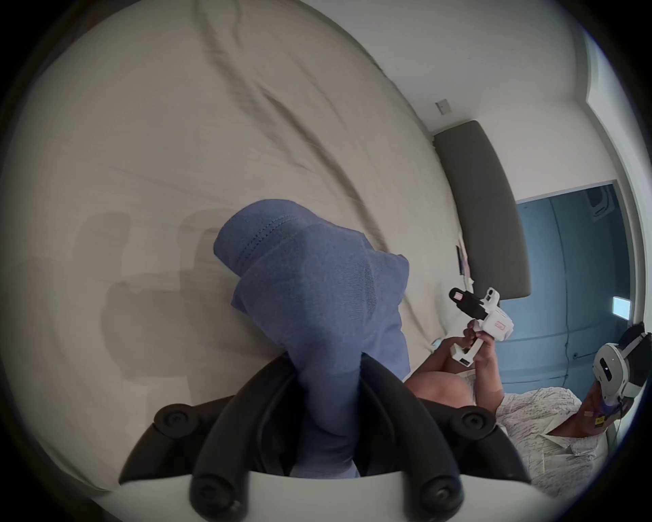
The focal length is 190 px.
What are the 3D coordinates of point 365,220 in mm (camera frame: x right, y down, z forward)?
(56, -57, 263)

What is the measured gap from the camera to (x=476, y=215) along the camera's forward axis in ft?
3.685

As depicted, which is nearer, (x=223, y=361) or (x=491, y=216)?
(x=223, y=361)

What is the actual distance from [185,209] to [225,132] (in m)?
0.083

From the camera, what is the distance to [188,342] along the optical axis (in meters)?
0.100

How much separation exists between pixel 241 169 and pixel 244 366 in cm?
16.0

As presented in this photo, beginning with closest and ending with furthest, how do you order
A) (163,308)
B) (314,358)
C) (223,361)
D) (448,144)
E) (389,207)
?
(314,358) < (163,308) < (223,361) < (389,207) < (448,144)

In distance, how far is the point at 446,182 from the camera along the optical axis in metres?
1.128

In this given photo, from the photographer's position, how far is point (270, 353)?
0.140 meters

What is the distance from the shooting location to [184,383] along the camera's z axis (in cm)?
9.0

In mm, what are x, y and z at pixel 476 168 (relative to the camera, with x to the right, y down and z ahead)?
(1176, -732, 1092)

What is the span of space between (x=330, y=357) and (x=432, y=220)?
2.089 ft

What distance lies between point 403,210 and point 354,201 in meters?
0.182

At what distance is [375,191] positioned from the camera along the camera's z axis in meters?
0.304

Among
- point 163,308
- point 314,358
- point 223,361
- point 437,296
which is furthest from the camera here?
point 437,296

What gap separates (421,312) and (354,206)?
10.76 inches

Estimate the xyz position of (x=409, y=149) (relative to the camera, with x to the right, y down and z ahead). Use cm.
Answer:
(29.5, -39.6, 56.5)

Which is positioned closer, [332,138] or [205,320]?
[205,320]

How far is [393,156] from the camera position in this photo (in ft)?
1.359

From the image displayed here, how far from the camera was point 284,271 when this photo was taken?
0.075 metres

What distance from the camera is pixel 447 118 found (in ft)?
3.733

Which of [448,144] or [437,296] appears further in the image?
[448,144]

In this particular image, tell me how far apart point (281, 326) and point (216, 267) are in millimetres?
79
